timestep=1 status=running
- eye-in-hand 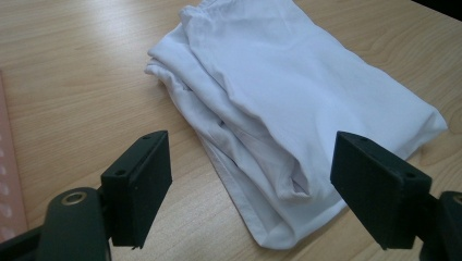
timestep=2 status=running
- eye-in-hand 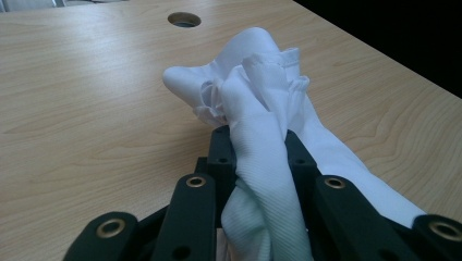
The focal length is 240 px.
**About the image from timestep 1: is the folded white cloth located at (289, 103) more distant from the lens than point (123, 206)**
yep

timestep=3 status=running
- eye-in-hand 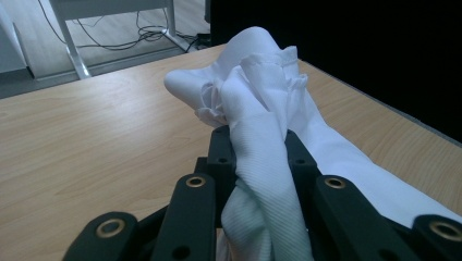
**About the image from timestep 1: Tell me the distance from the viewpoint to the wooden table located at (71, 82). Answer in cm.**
22.2 cm

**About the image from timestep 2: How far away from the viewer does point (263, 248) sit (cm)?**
7.1 cm

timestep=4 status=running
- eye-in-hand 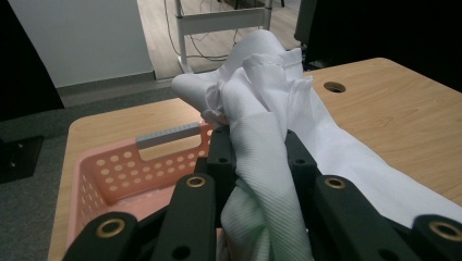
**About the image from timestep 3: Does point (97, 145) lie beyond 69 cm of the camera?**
nope

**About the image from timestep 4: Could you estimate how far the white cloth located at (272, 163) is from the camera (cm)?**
7.8 cm

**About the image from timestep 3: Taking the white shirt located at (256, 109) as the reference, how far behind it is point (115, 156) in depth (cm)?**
19.1 cm

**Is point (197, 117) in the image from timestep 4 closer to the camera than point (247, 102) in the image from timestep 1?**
nope

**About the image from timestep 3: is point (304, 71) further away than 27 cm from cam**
yep

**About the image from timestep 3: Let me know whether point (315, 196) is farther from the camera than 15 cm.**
nope

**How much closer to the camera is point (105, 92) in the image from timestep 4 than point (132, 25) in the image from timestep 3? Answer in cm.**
49.3 cm

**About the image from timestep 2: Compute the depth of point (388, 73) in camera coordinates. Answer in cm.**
34.1 cm

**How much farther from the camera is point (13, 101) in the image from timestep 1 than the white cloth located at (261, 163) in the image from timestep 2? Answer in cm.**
12.4 cm

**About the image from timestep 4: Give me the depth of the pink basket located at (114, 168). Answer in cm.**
28.3 cm

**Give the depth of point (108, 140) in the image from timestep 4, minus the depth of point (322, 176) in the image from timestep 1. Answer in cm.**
27.0 cm

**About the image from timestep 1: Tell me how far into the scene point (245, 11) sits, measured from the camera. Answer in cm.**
23.3 cm

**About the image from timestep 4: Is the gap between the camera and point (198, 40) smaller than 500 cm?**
yep

